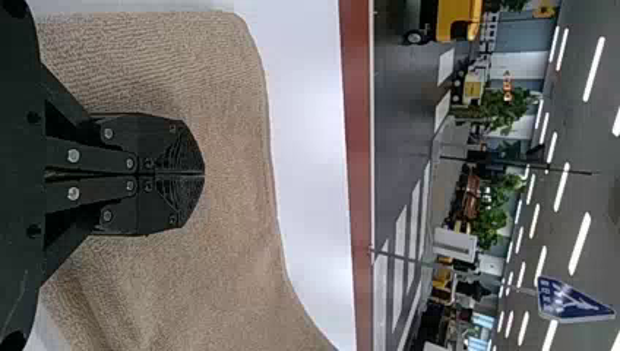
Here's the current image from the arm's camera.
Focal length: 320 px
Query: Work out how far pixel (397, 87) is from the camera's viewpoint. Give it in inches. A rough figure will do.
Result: Close to 147in.
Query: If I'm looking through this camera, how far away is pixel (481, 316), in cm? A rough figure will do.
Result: 1133cm, roughly.
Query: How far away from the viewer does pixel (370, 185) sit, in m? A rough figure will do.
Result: Roughly 3.31m from the viewpoint.
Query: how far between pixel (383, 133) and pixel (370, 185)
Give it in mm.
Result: It comes to 619mm.
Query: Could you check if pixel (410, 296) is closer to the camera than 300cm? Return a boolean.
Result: false
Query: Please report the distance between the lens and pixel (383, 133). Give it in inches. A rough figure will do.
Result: That's 138in.
